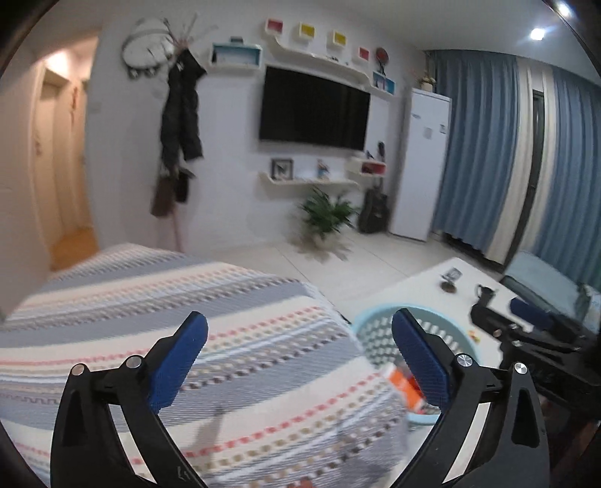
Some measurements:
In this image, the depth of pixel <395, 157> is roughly two hundred forty-two centimetres.
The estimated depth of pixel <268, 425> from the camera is sixteen centimetres.
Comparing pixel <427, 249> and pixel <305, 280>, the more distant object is pixel <427, 249>.
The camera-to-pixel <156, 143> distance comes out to one hundred twenty-five centimetres.
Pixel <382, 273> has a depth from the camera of one hundred eighty-one centimetres.
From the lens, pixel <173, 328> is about twenty-three centimetres away.
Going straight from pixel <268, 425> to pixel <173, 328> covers sixteen centimetres.
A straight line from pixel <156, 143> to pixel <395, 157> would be two hundred forty-five centimetres long.
